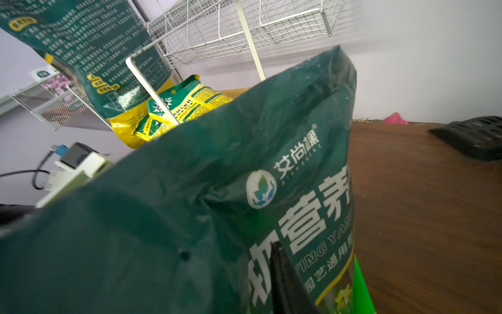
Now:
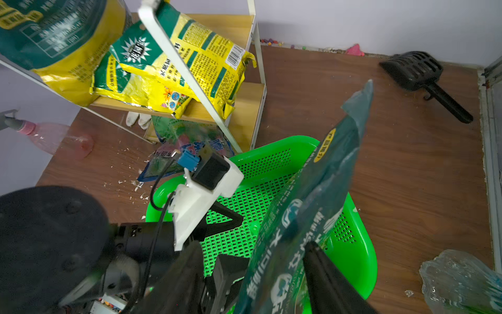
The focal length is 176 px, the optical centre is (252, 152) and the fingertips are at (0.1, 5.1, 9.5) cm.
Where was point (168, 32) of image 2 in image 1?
[186, 93]
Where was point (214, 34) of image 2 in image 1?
[219, 94]
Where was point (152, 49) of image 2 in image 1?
[172, 104]
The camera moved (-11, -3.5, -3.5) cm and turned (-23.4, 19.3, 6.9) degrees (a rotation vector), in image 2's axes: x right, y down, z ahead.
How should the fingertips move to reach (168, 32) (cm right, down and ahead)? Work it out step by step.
Same point in image 1: (186, 93)
Lens distortion: small
Corrected for the turn = (186, 93) rotated by (23.4, -19.3, -6.9) degrees = (48, -21)
Shift in x = 48 - 168 = -120 px
Pixels from centre = 48 - 252 = -204 px
Depth = (focal length · move right - pixels from centre · move ahead) / shift = (176 · (-11) - (-204) · (-3.5)) / (-120) = (-1936 - 714) / (-120) = -2650 / (-120) = 22.1 cm
Right of the camera ≈ -10.6 cm
Down from the camera ≈ -14.1 cm
Offset = (right, down, depth) - fingertips = (-10.6, -14.1, 22.1) - (0.1, 5.1, 9.5) = (-10.7, -19.2, 12.6) cm
Between the fingers? no
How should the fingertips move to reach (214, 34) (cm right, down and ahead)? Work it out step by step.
Same point in image 1: (219, 94)
Lens distortion: small
Corrected for the turn = (219, 94) rotated by (23.4, -19.3, -6.9) degrees = (112, -14)
Shift in x = 112 - 214 = -102 px
Pixels from centre = 112 - 252 = -140 px
Depth = (focal length · move right - pixels from centre · move ahead) / shift = (176 · (-11) - (-140) · (-3.5)) / (-102) = (-1936 - 490) / (-102) = -2426 / (-102) = 23.8 cm
Right of the camera ≈ -5.2 cm
Down from the camera ≈ -14.9 cm
Offset = (right, down, depth) - fingertips = (-5.2, -14.9, 23.8) - (0.1, 5.1, 9.5) = (-5.3, -20.0, 14.3) cm
Between the fingers? no
